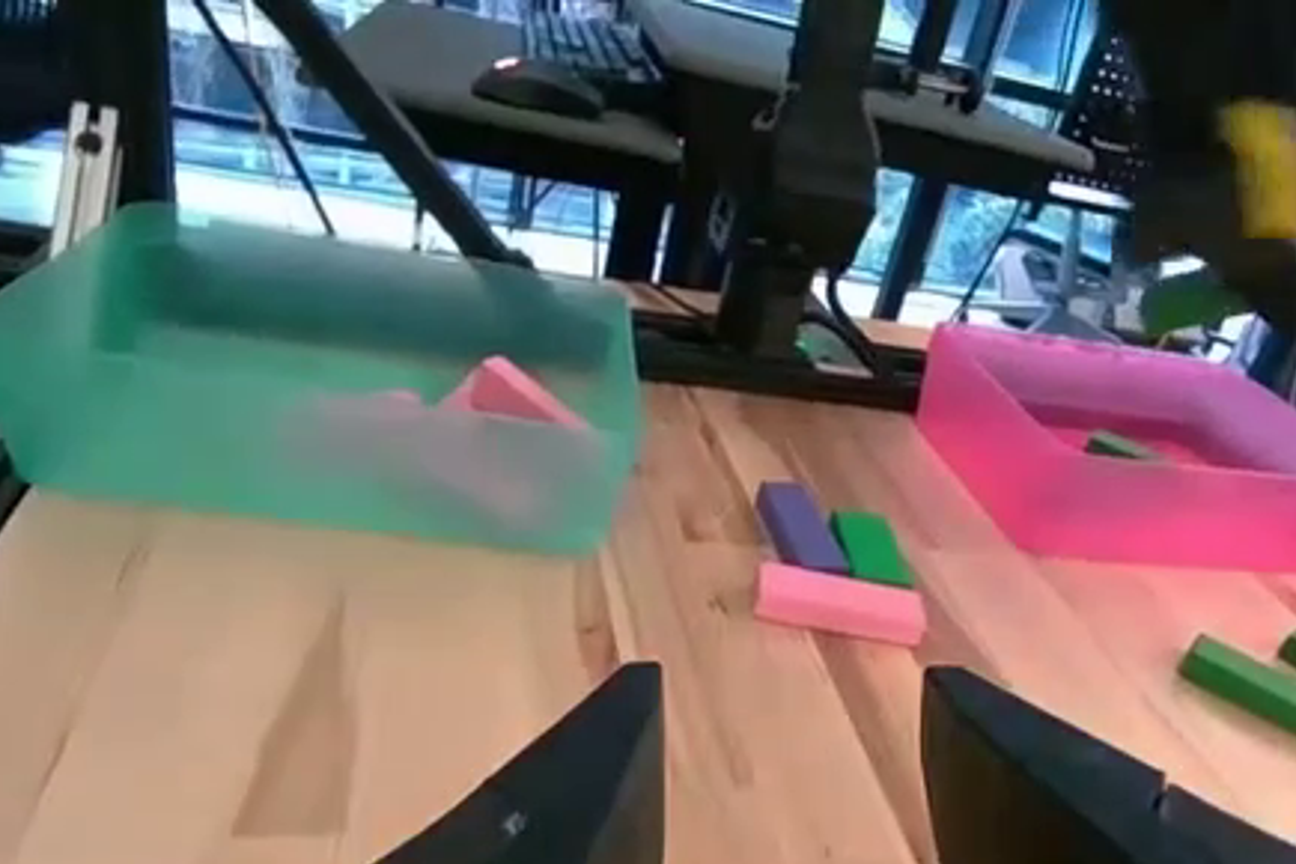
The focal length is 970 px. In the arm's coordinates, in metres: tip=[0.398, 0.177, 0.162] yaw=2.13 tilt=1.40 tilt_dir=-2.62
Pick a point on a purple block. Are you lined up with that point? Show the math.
Purple block: pixel (788, 510)
Going straight down, the gripper lands: below the image
Offset right in the image ~ 0.052 m
Offset up in the image ~ 0.337 m
Image right, in the arm's axes = (cos(yaw), sin(yaw)) = (cos(2.13), sin(2.13)) = (-0.531, 0.848)
Image up, in the arm's axes = (-sin(yaw), cos(yaw)) = (-0.848, -0.531)
Move = offset right * image right + offset up * image up = 0.052 * (-0.531, 0.848) + 0.337 * (-0.848, -0.531) = (-0.313, -0.135) m
New position = tip + move = (0.398, 0.177) + (-0.313, -0.135) = (0.085, 0.042) m
Distance to move = sqrt((-0.313)**2 + (-0.135)**2) = 0.341 m
Lined up (within 0.02 m)? 0.341 >= 0.02, so no
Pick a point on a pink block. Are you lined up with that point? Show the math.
Pink block: pixel (814, 600)
Going straight down, the gripper lands: below the image
Offset right in the image ~ 0.060 m
Offset up in the image ~ 0.263 m
Image right, in the arm's axes = (cos(yaw), sin(yaw)) = (cos(2.13), sin(2.13)) = (-0.531, 0.848)
Image up, in the arm's axes = (-sin(yaw), cos(yaw)) = (-0.848, -0.531)
Move = offset right * image right + offset up * image up = 0.060 * (-0.531, 0.848) + 0.263 * (-0.848, -0.531) = (-0.255, -0.089) m
New position = tip + move = (0.398, 0.177) + (-0.255, -0.089) = (0.143, 0.088) m
Distance to move = sqrt((-0.255)**2 + (-0.089)**2) = 0.270 m
Lined up (within 0.02 m)? 0.270 >= 0.02, so no
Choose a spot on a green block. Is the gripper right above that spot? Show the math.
Green block: pixel (1273, 695)
Going straight down, the gripper lands: below the image
Offset right in the image ~ 0.279 m
Offset up in the image ~ 0.259 m
Image right, in the arm's axes = (cos(yaw), sin(yaw)) = (cos(2.13), sin(2.13)) = (-0.531, 0.848)
Image up, in the arm's axes = (-sin(yaw), cos(yaw)) = (-0.848, -0.531)
Move = offset right * image right + offset up * image up = 0.279 * (-0.531, 0.848) + 0.259 * (-0.848, -0.531) = (-0.368, 0.099) m
New position = tip + move = (0.398, 0.177) + (-0.368, 0.099) = (0.030, 0.276) m
Distance to move = sqrt((-0.368)**2 + 0.099**2) = 0.381 m
Lined up (within 0.02 m)? 0.381 >= 0.02, so no
